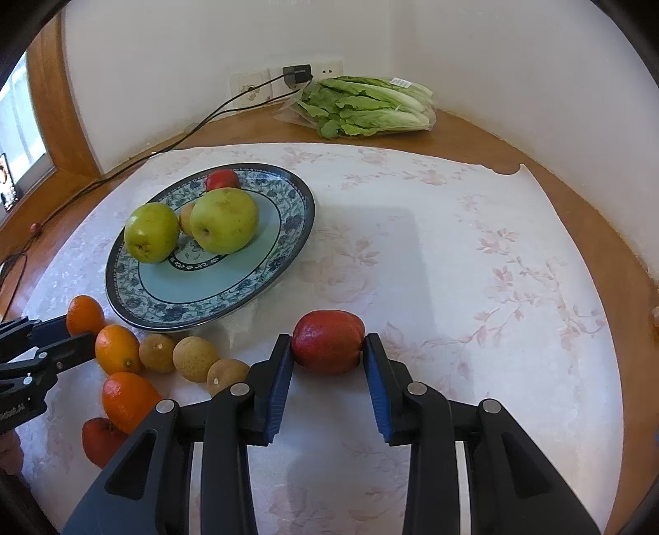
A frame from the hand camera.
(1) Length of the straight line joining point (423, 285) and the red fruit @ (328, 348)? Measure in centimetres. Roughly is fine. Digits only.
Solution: 8
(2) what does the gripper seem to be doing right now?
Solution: picking up or placing a fruit
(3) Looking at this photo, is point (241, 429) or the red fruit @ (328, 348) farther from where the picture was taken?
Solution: red fruit @ (328, 348)
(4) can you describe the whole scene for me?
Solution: a black gripper is reaching over a table with a pale floral cover, with a reddish fruit between its jaws. there's a patterned plate holding green and red fruit, and more orange, brown and red fruit sits off to the left. a bag of leafy greens lies at the back near the wall, next to a plug and a black cable.
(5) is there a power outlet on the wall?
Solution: yes, with a black plug in it
